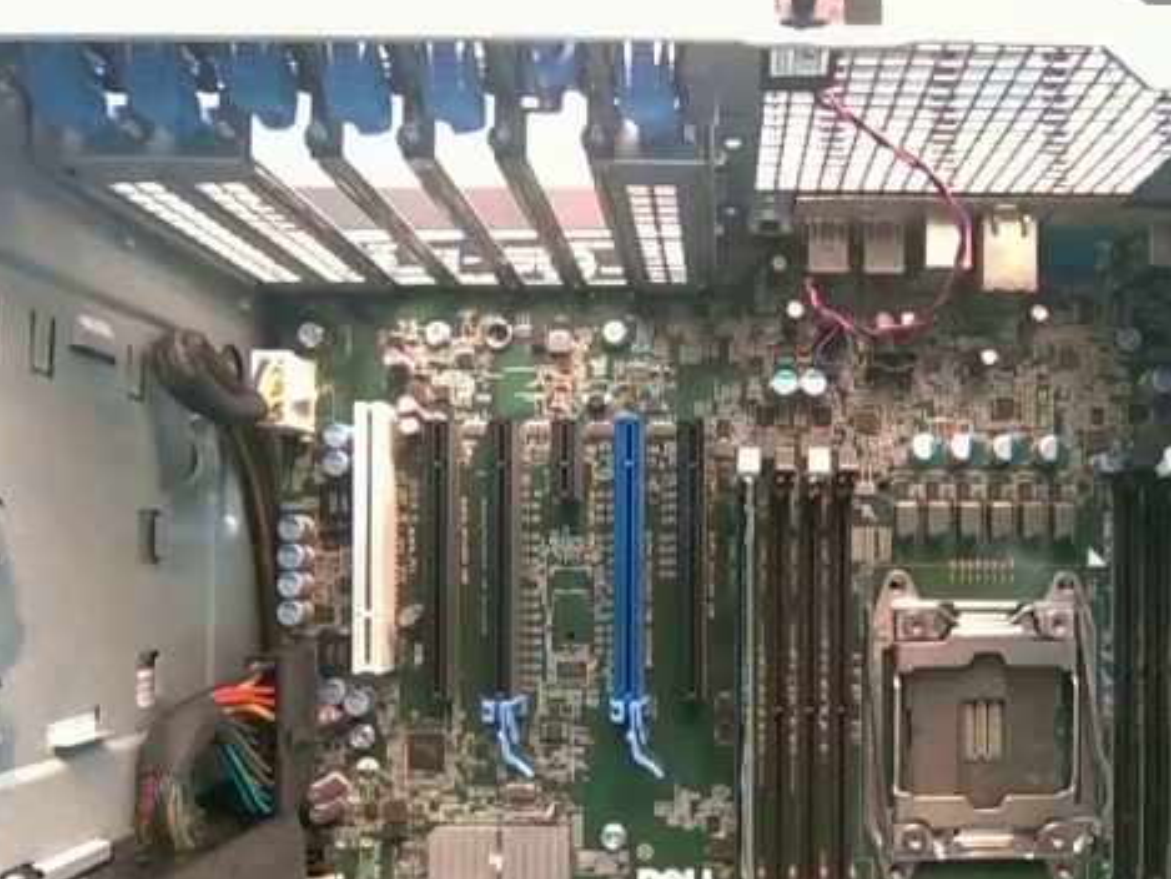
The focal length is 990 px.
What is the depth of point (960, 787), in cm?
32.2
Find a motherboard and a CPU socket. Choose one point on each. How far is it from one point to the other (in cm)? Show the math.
Motherboard: pixel (702, 600), depth ~ 32.0 cm
CPU socket: pixel (979, 687), depth ~ 32.2 cm
Difference in the image plane ~ 9.5 cm
Depth difference = 32.2 - 32.0 = 0.2 cm
Distance = sqrt(difference in the image plane**2 + depth difference**2) = sqrt(9.5**2 + 0.2**2) = 9.5 cm
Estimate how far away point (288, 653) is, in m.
0.30
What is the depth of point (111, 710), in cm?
24.7
